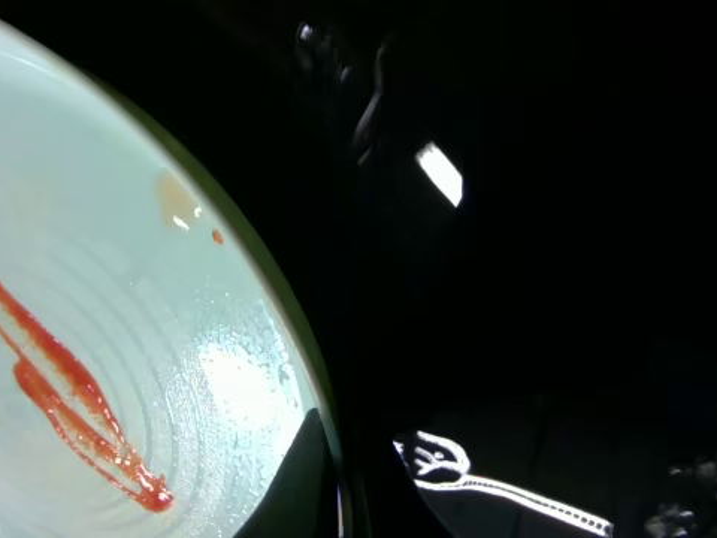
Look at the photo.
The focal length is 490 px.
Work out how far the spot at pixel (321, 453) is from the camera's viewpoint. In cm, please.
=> Around 7.4 cm.
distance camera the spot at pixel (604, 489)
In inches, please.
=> It's roughly 3.4 in from the lens.
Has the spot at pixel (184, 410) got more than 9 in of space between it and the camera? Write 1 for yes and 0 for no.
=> 0
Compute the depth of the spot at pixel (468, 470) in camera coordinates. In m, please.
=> Approximately 0.097 m.
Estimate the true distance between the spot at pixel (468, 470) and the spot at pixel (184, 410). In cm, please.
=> Estimated: 6.4 cm.
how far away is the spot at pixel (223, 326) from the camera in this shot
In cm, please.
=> Somewhere near 10.4 cm.
